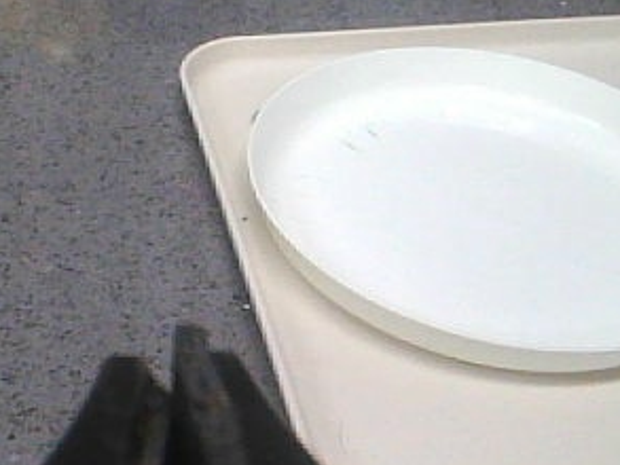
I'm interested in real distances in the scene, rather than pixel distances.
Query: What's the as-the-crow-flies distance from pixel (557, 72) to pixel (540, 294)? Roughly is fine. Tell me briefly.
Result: That's roughly 135 mm.
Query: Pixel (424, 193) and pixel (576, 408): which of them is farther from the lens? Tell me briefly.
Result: Pixel (424, 193) is further.
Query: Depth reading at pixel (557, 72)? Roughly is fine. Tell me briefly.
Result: Somewhere near 477 mm.
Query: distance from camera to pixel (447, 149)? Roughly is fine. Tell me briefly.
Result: 448 mm from the camera.
